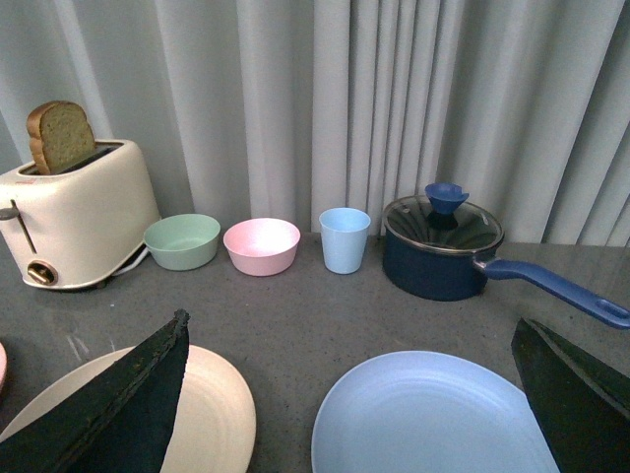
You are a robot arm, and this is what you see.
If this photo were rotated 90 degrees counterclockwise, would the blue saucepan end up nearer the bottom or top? top
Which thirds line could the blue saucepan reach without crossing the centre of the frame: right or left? right
